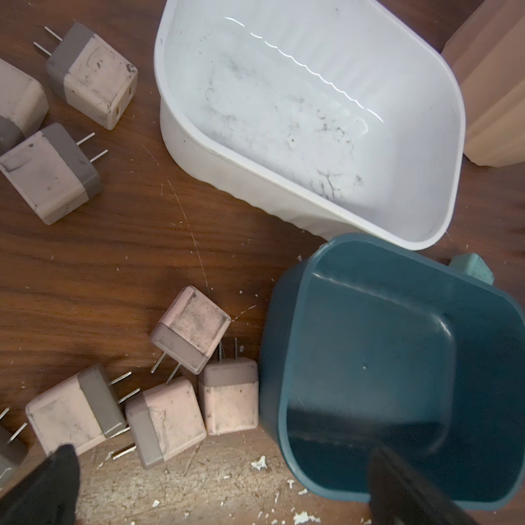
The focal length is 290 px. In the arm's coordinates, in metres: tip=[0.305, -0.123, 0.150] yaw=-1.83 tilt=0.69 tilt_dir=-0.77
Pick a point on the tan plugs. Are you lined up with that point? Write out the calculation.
Tan plugs: at (165, 423)
Where the gripper would land if lowered straight down: (153, 373)
Error right in the picture ≈ 0.004 m
Error up in the picture ≈ -0.025 m
Picture right, in the arm's axes = (cos(yaw), sin(yaw)) = (cos(-1.83), sin(-1.83)) = (-0.256, -0.967)
Picture up, in the arm's axes = (-sin(yaw), cos(yaw)) = (0.967, -0.256)
Move = error right × picture right + error up × picture up = 0.004 × (-0.256, -0.967) + (-0.025) × (0.967, -0.256) = (-0.025, 0.003) m
Target = tip + move = (0.305, -0.123) + (-0.025, 0.003) = (0.280, -0.120) m
Distance to move = √((-0.025)² + 0.003²) = 0.025 m
Lined up (within 0.02 m)? 0.025 ≥ 0.02, so no
